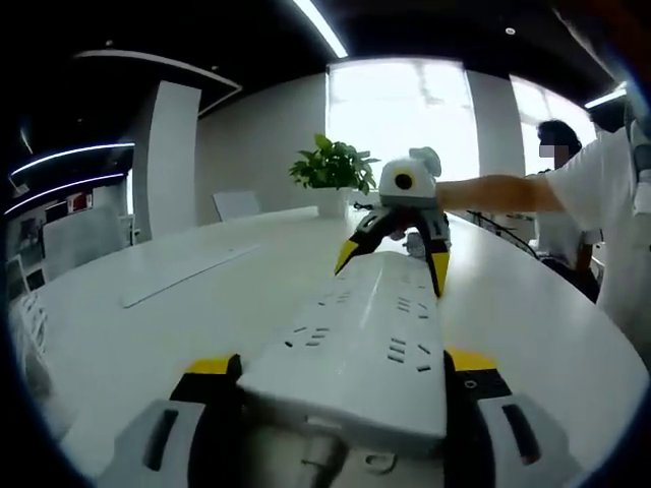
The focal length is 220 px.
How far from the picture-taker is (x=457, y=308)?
0.169 m

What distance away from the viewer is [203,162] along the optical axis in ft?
9.288

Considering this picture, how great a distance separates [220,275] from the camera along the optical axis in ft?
0.855

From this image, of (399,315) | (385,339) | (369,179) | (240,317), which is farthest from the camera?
(369,179)

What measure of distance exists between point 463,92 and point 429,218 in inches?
103.85

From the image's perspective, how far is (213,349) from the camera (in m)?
0.122

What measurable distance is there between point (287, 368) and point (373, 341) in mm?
42

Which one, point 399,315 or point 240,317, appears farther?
point 240,317

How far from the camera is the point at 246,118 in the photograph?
2.423 m

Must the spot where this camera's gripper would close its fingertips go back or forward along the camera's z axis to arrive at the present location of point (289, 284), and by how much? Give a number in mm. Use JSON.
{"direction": "forward", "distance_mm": 111}

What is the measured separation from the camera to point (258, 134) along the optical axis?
95.94 inches

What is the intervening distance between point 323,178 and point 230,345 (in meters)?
0.778

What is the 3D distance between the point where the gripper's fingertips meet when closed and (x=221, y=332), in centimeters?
8.7

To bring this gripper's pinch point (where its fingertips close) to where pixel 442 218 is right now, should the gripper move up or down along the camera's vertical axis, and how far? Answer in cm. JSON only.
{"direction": "up", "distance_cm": 10.1}

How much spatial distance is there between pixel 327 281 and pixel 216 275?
0.154 meters

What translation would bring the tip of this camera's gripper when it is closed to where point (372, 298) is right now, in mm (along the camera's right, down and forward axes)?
(27, -24, 11)

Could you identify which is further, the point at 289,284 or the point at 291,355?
the point at 289,284

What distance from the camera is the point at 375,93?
1.933 meters

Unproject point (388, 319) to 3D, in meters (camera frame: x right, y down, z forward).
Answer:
(0.030, 0.035, 0.114)

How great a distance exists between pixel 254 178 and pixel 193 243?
2488mm

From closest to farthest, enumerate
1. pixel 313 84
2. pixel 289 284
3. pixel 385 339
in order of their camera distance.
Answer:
pixel 385 339
pixel 289 284
pixel 313 84

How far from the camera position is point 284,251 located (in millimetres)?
371

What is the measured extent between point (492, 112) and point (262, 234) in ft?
8.867

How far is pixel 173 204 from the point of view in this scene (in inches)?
78.85

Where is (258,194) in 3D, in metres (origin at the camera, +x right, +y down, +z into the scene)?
(-1.019, -0.827, 2.675)

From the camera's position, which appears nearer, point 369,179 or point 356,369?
point 356,369

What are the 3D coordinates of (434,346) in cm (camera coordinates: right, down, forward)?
(5.1, 4.6, 9.5)
